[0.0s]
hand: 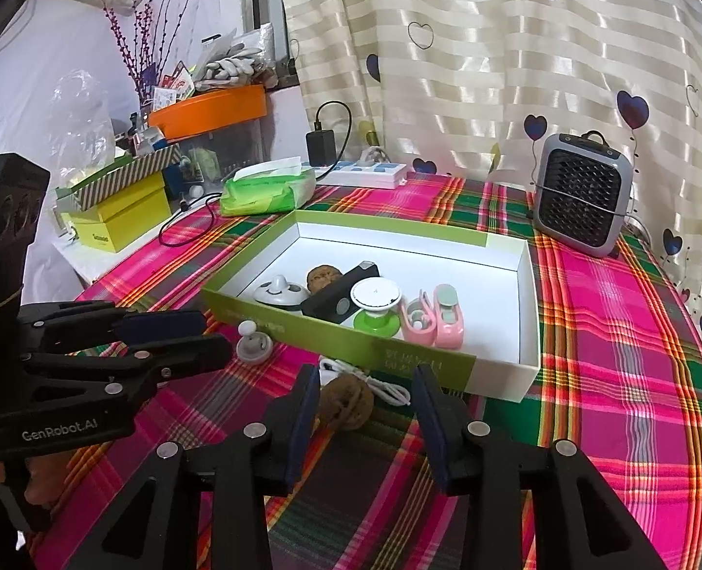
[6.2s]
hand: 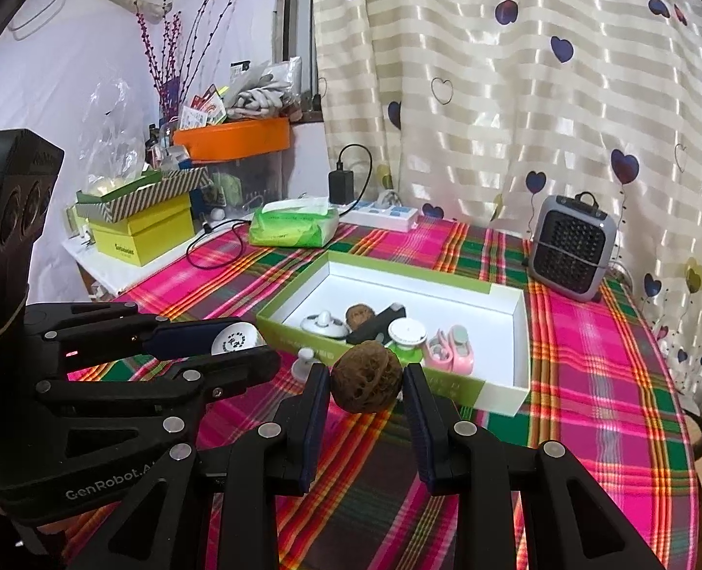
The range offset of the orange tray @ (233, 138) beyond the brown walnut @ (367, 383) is 16.1 inches.
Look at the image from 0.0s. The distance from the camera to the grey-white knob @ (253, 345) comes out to 7.5 inches.
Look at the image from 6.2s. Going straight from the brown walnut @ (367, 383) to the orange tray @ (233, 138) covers 22.8 inches.
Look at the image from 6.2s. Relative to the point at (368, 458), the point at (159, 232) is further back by 11.1 inches.
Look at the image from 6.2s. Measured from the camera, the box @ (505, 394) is 7.6 inches away.
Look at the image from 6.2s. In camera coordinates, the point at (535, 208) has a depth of 18.8 inches.
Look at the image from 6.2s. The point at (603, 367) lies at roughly 9.0 inches from the camera.
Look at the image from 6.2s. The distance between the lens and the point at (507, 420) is 7.8 inches.
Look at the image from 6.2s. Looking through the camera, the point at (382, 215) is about 21.0 inches away.
